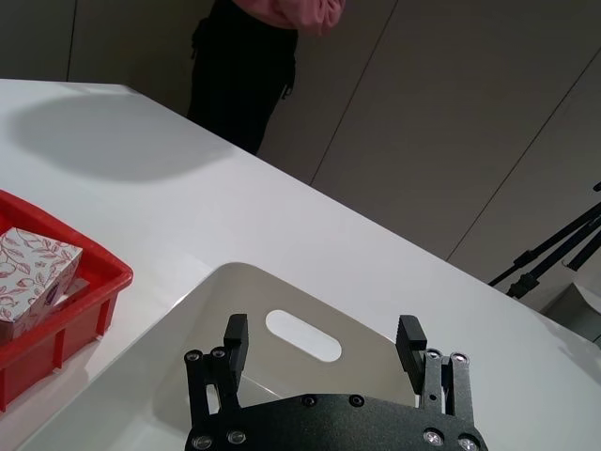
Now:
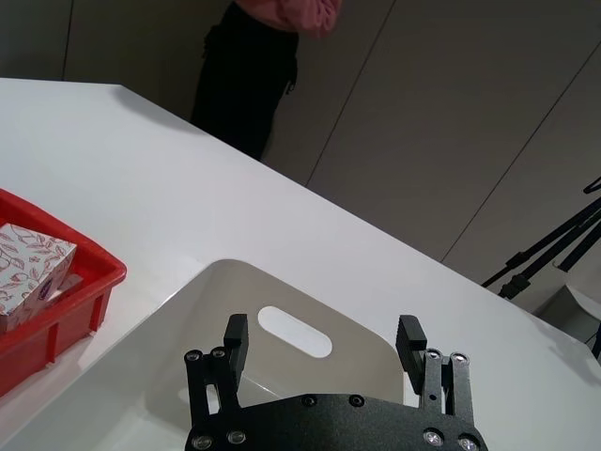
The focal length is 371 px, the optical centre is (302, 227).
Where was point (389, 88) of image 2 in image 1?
[393, 86]
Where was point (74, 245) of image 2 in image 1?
[80, 249]
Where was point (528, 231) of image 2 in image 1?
[534, 229]
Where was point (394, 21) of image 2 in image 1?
[399, 18]
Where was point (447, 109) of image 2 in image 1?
[452, 106]
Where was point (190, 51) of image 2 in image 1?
[193, 50]
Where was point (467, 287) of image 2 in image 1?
[473, 286]
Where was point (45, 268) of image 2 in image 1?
[51, 273]
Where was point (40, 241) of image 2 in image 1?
[46, 245]
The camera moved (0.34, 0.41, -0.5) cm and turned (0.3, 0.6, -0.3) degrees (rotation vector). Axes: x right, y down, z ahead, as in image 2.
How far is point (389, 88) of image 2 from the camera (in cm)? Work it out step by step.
Match in image 1: (393, 86)
Lens distortion: small
Corrected for the turn = (393, 86) rotated by (-0.3, -0.6, 0.3) degrees = (389, 89)
Parallax in y = 89 - 88 = 1 px, too small to triangulate
Estimated depth: about 174.5 cm
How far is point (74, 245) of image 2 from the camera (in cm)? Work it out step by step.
Match in image 1: (80, 249)
Lens distortion: small
Corrected for the turn = (80, 249) rotated by (-0.3, -0.6, 0.3) degrees = (75, 250)
Parallax in y = 250 - 245 = 5 px, too small to triangulate
Estimated depth: about 34.9 cm
